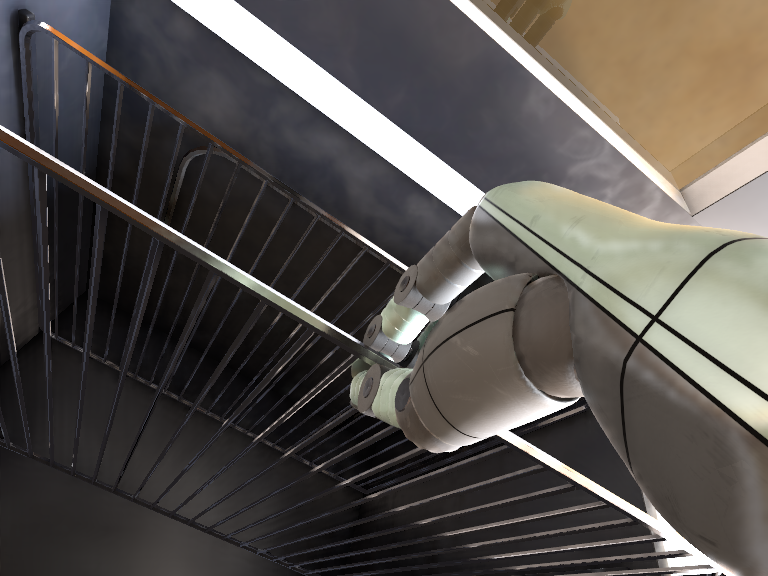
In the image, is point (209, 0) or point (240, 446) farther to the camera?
point (240, 446)

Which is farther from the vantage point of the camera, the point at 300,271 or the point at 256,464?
the point at 256,464

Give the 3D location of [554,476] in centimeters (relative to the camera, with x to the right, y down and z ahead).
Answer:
(18.1, 20.0, 43.1)

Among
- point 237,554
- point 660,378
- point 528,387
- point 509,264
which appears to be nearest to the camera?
point 660,378

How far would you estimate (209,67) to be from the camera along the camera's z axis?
385 millimetres

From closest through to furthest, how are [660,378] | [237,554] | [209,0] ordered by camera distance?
1. [660,378]
2. [209,0]
3. [237,554]

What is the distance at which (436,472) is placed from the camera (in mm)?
255

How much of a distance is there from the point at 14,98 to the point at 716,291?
1.549 feet

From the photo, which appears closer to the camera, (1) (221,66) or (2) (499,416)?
(2) (499,416)

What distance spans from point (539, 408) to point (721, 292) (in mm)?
46

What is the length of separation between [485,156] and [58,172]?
0.311 meters

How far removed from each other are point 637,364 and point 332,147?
1.279ft

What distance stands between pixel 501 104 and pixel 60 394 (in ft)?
2.308

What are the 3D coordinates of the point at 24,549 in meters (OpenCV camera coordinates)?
(-0.441, 0.321, 0.498)

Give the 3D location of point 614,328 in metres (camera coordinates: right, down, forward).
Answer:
(0.040, 0.007, 0.071)

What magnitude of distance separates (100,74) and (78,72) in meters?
0.032

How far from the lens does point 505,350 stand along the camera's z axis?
0.299 feet

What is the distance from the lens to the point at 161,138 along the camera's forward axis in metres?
0.451

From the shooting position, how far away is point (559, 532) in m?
0.272

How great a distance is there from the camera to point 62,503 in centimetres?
53.9

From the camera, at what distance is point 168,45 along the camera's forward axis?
1.247 feet

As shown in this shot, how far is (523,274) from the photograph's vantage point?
0.100 m

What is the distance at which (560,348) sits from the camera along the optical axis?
0.084 m
